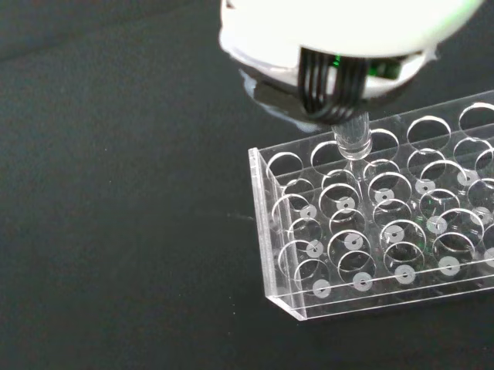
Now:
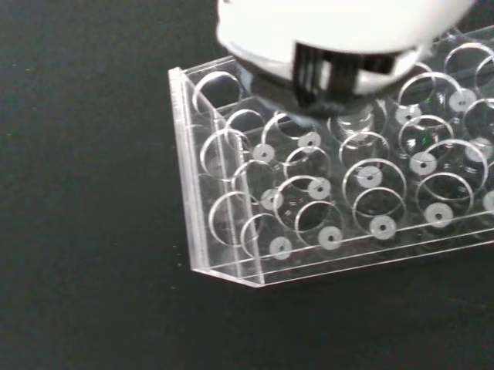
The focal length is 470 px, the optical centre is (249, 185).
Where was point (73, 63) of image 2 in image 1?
[152, 133]
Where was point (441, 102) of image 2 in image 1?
[451, 177]
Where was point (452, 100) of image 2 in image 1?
[459, 176]
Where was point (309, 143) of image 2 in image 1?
[345, 205]
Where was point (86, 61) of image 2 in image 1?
[162, 132]
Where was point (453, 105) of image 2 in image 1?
[460, 180]
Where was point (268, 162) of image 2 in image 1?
[315, 219]
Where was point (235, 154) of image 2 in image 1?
[287, 212]
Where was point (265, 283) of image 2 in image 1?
[307, 317]
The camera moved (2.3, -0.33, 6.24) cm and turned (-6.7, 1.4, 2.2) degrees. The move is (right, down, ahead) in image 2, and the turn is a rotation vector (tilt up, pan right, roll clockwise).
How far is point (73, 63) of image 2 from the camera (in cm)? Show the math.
Match in image 1: (152, 133)
Lens distortion: small
Corrected for the turn = (152, 133) rotated by (6.7, -1.4, -2.2) degrees = (135, 80)
Disparity in x = 135 - 73 = 62 px
Pixels from centre = 135 - 249 = -114 px
Depth = (focal length · move right - pixels from centre · move ahead) / disparity = (470 · 2.3 - (-114) · 6.24) / 62 = (1081 - (-711.36)) / 62 = 1792.36 / 62 = 28.9 cm
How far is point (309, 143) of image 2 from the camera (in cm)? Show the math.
Match in image 1: (345, 205)
Lens distortion: small
Corrected for the turn = (345, 205) rotated by (6.7, -1.4, -2.2) degrees = (333, 147)
Disparity in x = 333 - 309 = 24 px
Pixels from centre = 333 - 249 = 84 px
Depth = (focal length · move right - pixels from centre · move ahead) / disparity = (470 · 2.3 - 84 · 6.24) / 24 = (1081 - 524.16) / 24 = 556.84 / 24 = 23.2 cm
